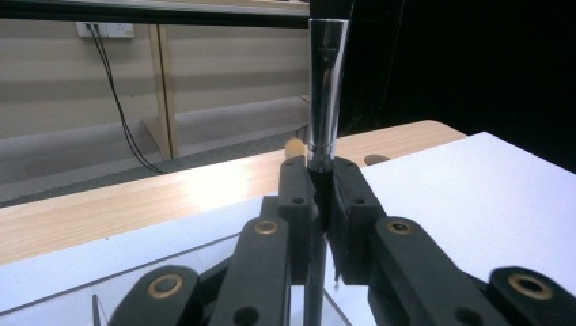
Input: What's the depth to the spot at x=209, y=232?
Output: approximately 25.9 cm
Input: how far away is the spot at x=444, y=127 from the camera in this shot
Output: approximately 58.3 cm
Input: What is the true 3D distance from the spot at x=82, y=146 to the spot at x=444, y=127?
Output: approximately 152.9 cm
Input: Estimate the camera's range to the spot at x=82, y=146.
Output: approximately 139.5 cm
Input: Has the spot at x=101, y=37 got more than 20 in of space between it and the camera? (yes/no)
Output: yes
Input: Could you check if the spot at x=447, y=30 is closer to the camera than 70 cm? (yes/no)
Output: no
